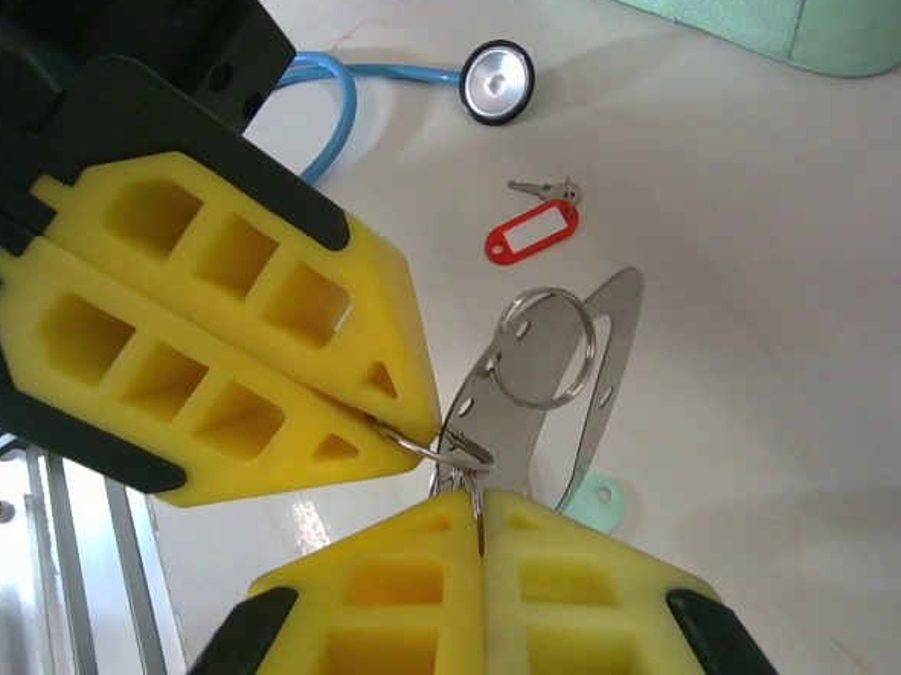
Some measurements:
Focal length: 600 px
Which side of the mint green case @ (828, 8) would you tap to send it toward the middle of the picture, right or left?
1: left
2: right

2: right

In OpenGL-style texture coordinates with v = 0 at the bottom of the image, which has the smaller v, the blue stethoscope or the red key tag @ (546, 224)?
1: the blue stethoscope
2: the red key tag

2: the red key tag

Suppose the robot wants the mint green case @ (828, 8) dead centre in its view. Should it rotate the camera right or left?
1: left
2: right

2: right

